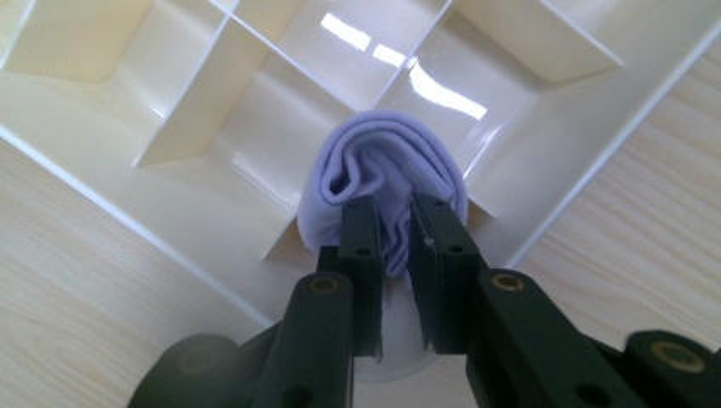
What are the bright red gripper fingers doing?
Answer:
The gripper fingers are black, not red.
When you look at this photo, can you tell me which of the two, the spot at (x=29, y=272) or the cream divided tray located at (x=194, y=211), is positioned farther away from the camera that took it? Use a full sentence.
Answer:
In this photo, of the spot at (x=29, y=272) and the cream divided tray located at (x=194, y=211), the more distant one is the spot at (x=29, y=272).
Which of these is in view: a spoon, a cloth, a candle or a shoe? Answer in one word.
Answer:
Cloth
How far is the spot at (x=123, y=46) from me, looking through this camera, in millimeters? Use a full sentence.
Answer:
Relative to the camera, the spot at (x=123, y=46) sits at a depth of 171 millimeters.
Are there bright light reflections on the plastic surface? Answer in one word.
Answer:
Yes
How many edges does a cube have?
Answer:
A cube has twelve edges.
